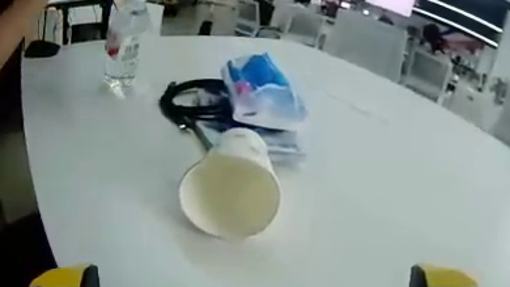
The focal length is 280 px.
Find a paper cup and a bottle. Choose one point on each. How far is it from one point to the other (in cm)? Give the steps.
Paper cup: pixel (230, 193), depth ≈ 19.6 cm
Bottle: pixel (128, 22), depth ≈ 33.8 cm
Offset across the image ≈ 26.3 cm
Depth offset = 33.8 - 19.6 = 14.2 cm
Distance = √(offset across the image² + depth offset²) = √(26.3² + 14.2²) = 29.9 cm
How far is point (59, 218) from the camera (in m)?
0.189
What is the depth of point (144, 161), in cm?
27.9
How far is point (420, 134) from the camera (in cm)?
54.1
